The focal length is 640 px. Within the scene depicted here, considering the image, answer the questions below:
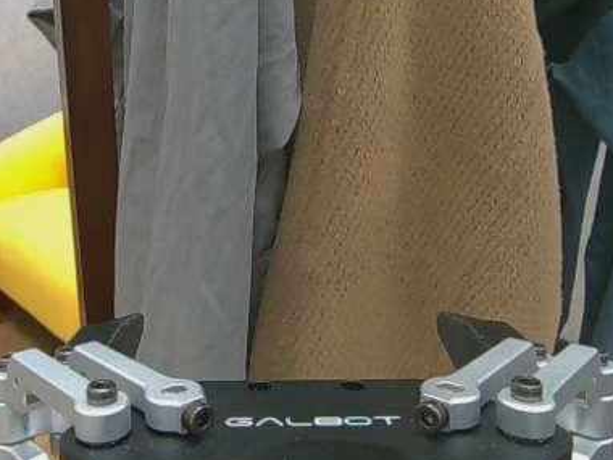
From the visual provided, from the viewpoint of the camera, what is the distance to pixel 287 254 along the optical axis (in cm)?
33.6

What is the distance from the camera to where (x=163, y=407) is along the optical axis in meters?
0.129

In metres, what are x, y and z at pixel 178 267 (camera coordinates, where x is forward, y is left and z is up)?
(0.293, 0.059, -0.017)

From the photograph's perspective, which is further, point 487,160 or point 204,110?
point 487,160

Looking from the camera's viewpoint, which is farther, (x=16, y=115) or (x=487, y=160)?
(x=16, y=115)

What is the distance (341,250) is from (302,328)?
46 mm

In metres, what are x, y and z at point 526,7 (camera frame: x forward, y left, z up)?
(0.302, -0.104, 0.106)

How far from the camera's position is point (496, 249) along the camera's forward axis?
33.4cm

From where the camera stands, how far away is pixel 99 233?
0.498m

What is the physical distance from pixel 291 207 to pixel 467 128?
9.6 cm

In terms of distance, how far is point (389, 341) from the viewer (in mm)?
350

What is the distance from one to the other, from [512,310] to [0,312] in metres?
1.909

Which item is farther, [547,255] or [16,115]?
[16,115]

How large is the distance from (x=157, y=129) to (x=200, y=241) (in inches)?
4.62

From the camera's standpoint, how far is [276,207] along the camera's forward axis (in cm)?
34.6

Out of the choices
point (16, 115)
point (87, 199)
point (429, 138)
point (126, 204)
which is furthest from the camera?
point (16, 115)

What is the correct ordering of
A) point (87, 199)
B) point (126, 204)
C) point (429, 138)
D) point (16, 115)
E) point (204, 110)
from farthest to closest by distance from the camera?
point (16, 115) > point (87, 199) > point (126, 204) > point (429, 138) > point (204, 110)

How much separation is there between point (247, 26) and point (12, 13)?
76.53 inches

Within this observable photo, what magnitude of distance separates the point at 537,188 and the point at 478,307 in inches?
2.69

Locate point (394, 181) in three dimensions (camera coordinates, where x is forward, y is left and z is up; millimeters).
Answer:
(322, -44, 25)

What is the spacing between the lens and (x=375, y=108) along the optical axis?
305mm

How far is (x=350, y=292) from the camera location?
330mm

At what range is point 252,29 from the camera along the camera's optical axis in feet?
0.875
